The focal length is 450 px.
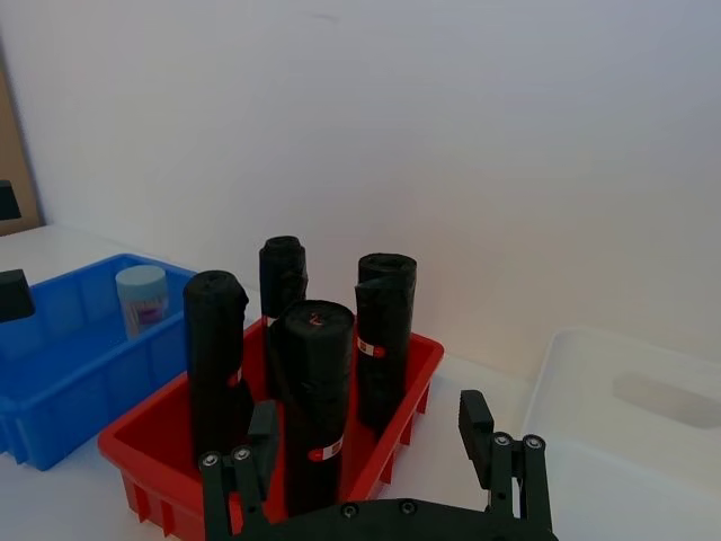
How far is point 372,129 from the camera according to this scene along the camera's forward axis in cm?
48.1

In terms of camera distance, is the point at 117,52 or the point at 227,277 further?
the point at 117,52

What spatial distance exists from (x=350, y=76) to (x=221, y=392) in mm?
345

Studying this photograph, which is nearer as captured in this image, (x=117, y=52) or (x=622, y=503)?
(x=622, y=503)

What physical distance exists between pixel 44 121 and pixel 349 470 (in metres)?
0.75

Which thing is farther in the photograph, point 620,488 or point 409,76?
point 409,76

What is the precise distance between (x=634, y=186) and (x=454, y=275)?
192 millimetres

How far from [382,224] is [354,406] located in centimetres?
20.7

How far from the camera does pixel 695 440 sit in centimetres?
35.0

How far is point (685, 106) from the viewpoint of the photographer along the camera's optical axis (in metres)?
0.35

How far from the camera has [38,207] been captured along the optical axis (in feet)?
2.67

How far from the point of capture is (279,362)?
0.886 ft

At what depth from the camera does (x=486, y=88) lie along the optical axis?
41.3 cm

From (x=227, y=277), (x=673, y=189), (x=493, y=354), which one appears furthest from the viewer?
(x=493, y=354)

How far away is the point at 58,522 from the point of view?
313 mm

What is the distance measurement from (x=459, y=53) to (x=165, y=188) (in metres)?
0.46

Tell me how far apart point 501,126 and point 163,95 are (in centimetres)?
44.9

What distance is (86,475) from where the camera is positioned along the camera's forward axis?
1.135ft

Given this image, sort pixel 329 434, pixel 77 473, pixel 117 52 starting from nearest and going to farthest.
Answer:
pixel 329 434
pixel 77 473
pixel 117 52

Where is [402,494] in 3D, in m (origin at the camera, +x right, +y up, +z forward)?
(0.035, -0.179, 0.354)

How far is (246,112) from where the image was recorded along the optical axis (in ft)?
1.80

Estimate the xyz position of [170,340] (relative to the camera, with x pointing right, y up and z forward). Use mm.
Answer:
(-184, -68, 433)

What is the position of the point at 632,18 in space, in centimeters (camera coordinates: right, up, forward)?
(21.6, 19.9, 34.6)
